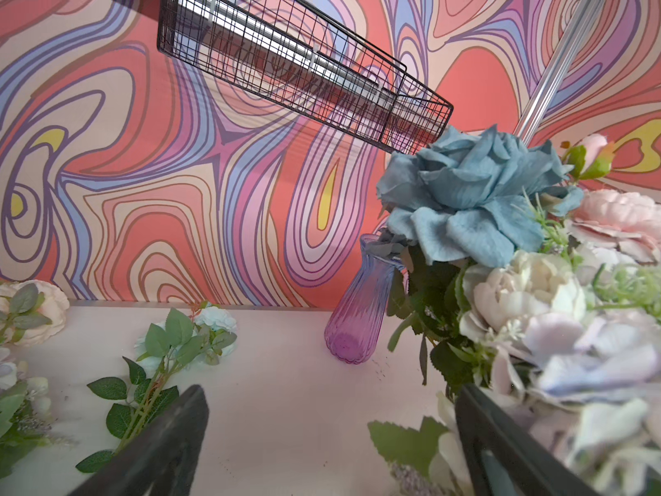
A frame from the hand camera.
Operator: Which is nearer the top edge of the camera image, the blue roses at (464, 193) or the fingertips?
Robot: the blue roses at (464, 193)
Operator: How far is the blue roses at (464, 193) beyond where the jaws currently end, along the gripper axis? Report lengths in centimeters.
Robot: 6.6
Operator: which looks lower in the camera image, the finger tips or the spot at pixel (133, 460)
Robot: the spot at pixel (133, 460)
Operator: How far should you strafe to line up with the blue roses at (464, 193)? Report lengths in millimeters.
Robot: right by 65
